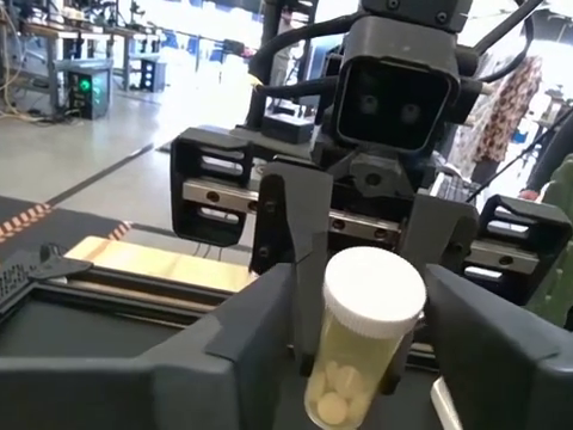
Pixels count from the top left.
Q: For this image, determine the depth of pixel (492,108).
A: 4.639 meters
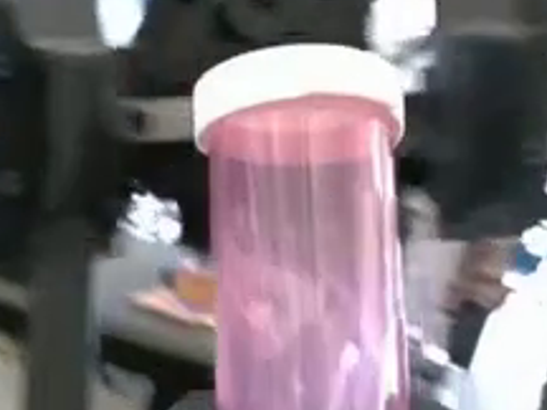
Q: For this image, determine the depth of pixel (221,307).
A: 0.101 meters
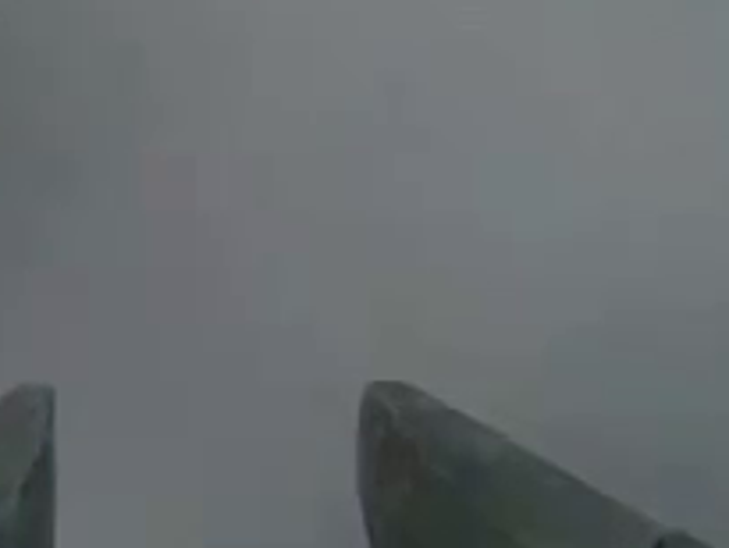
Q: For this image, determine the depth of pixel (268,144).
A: 0.206 meters
